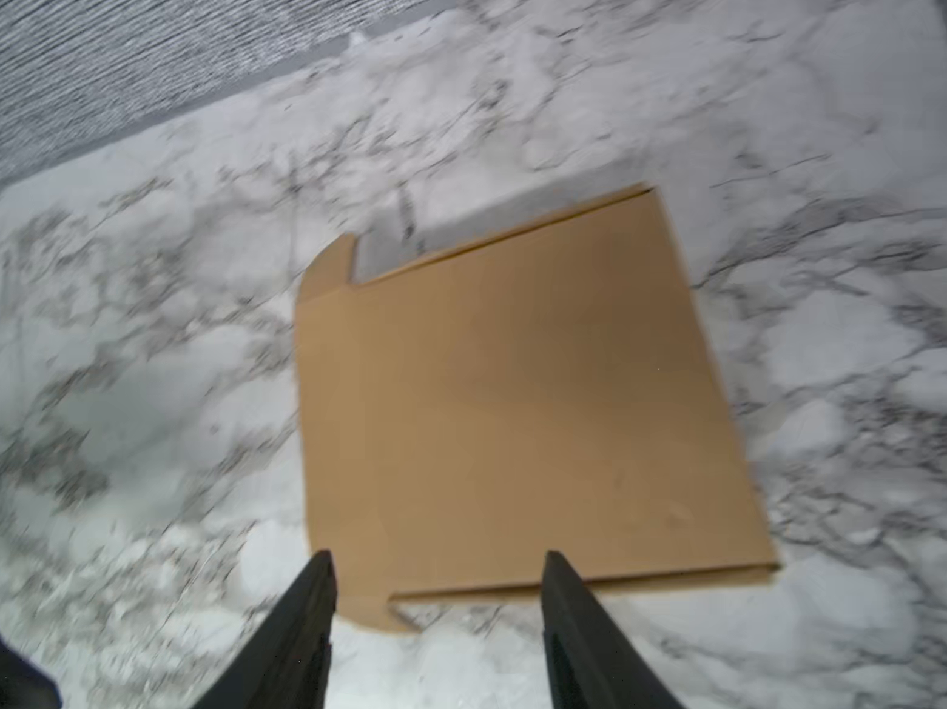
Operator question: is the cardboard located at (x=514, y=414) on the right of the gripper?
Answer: Yes.
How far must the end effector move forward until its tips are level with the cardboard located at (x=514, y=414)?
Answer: That'd be 89 millimeters.
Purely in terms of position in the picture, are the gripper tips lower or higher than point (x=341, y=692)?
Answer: The gripper tips are higher in the picture.
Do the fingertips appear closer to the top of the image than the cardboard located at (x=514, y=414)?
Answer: No.
